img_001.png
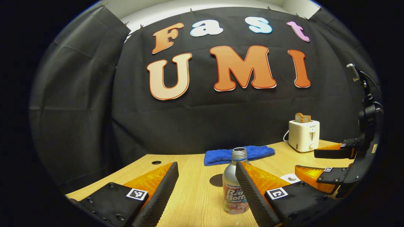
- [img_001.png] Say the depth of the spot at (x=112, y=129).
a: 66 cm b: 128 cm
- a: 66 cm
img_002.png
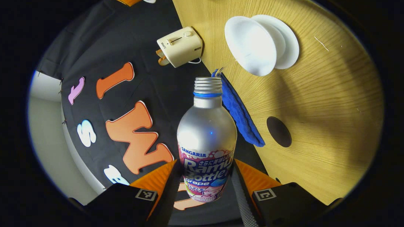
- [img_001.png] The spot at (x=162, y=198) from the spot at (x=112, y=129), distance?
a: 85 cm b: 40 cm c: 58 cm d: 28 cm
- a: 85 cm
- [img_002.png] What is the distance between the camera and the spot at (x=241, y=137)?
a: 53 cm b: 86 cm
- a: 53 cm
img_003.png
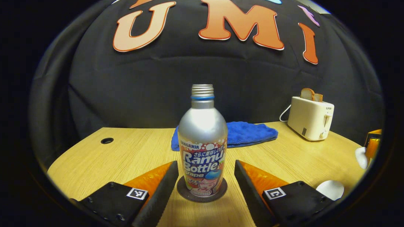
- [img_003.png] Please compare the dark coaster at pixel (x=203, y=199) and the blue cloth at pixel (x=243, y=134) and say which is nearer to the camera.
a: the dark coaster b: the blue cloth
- a: the dark coaster
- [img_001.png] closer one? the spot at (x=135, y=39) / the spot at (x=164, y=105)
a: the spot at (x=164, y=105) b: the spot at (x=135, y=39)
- a: the spot at (x=164, y=105)
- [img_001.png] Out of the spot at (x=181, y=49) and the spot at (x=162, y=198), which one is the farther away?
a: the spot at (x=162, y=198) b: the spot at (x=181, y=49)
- b: the spot at (x=181, y=49)
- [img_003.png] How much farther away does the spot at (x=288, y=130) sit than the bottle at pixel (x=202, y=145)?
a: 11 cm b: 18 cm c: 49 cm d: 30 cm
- d: 30 cm
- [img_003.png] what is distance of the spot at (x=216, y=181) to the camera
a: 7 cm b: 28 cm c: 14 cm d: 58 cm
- c: 14 cm
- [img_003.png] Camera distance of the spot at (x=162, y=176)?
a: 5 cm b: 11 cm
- b: 11 cm
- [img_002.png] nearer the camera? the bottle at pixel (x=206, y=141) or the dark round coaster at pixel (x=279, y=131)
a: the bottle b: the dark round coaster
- a: the bottle
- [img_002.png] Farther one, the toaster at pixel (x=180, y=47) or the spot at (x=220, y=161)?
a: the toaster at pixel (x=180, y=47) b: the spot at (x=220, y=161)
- a: the toaster at pixel (x=180, y=47)
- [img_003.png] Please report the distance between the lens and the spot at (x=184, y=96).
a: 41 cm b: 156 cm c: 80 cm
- a: 41 cm
